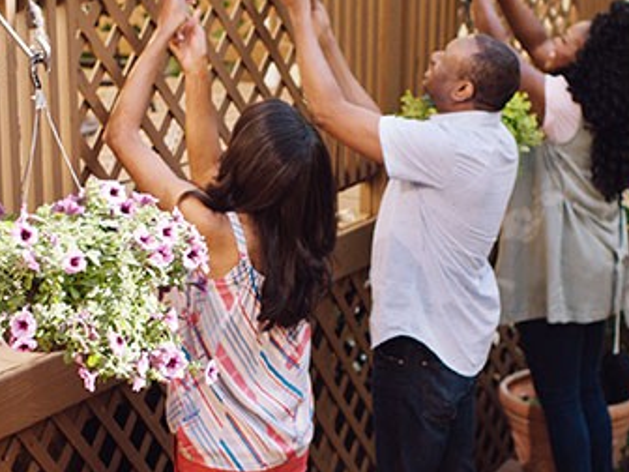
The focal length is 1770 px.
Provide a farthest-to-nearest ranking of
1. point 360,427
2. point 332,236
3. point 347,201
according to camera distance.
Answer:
point 347,201
point 360,427
point 332,236

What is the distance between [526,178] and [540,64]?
1.75 feet

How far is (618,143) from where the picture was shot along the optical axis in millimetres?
5435

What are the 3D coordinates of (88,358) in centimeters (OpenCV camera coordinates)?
(-45, 25, 354)

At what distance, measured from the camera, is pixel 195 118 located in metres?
4.33

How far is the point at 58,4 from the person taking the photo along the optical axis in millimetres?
4215

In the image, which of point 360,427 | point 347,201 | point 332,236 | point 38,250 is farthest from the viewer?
point 347,201

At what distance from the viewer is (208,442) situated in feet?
13.4

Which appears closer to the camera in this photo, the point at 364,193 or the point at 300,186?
the point at 300,186

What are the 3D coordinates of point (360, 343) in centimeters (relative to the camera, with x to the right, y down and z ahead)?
(15, 36, 597)

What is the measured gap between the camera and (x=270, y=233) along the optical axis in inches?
157

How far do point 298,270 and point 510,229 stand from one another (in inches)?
74.4

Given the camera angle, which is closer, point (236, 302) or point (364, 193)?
point (236, 302)

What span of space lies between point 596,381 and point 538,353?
0.93 feet

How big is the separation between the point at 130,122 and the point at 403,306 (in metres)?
0.96

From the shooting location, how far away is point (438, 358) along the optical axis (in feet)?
15.4

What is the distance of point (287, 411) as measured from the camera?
13.6 ft

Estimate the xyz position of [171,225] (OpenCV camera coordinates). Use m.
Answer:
(-0.30, -0.02, 3.66)

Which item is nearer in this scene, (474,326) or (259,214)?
(259,214)

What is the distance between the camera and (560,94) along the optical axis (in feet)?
17.8

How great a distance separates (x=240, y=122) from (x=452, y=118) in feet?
2.50

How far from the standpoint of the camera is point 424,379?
470cm

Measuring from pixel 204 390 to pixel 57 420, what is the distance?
0.53 metres
